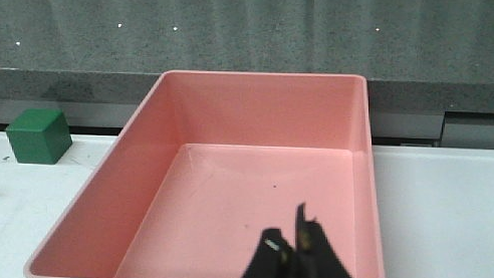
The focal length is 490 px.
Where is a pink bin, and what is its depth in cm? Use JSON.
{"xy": [214, 161], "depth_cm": 59.7}
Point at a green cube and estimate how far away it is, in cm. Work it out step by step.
Position in the image: (38, 134)
Edges: (38, 162), (40, 109)
Size in the image = √((40 − 38)² + (162 − 109)²) = 53 px
Actual size ≈ 6.6 cm
Distance = focal length × actual size / size in the image = 490 × 6.6 / 53 = 61.0 cm
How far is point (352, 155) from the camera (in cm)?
59.7
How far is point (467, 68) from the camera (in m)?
0.60
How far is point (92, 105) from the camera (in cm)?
64.1
